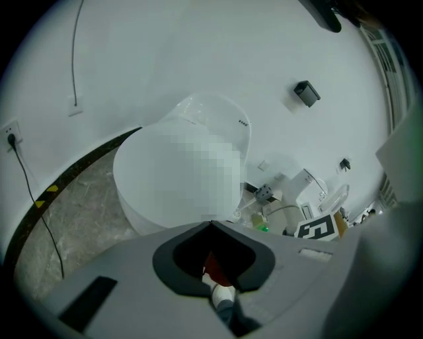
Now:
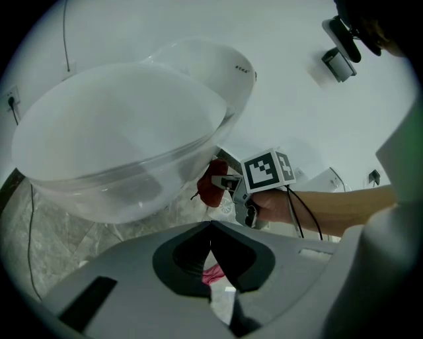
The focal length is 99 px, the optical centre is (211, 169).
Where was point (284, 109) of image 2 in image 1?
[265, 134]
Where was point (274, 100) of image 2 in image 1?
[258, 129]
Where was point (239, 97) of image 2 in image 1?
[243, 144]
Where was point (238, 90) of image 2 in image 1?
[241, 138]
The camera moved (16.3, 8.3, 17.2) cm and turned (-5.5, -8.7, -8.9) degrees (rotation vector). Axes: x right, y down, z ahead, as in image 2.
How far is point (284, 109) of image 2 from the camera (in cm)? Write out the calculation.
Same point in image 1: (265, 134)
Lens distortion: too large to triangulate
Depth by eye ≈ 47.2 cm
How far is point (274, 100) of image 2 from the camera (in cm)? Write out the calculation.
Same point in image 1: (258, 129)
Lens distortion: too large to triangulate
Depth by eye ≈ 46.7 cm
